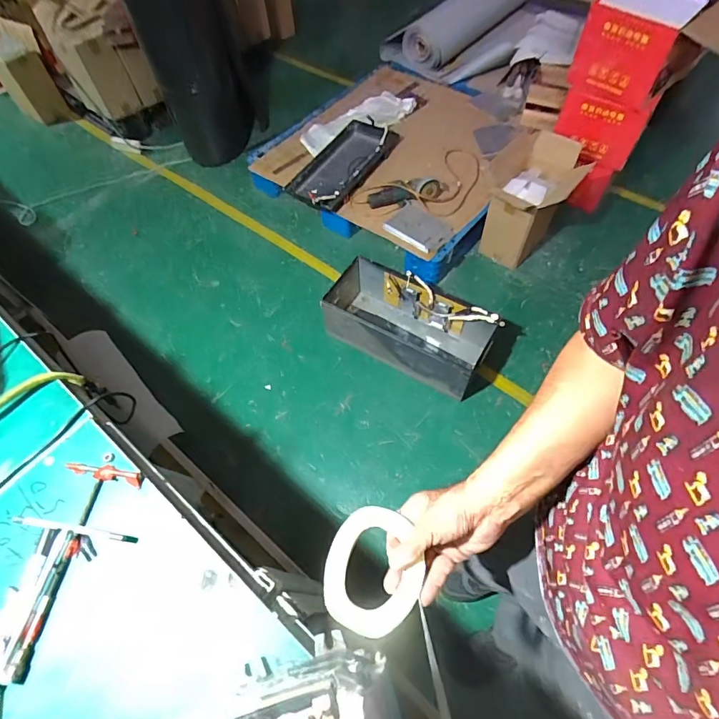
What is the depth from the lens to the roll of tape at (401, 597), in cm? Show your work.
Edge pixels: (374, 506), (374, 639)
True size across the view ≈ 14.9 cm
Apparent size = 639 - 506 = 133 px
Focal length ≈ 430 px
Distance from the camera = focal length · true size / apparent size = 430 · 14.9 / 133 = 48.2 cm
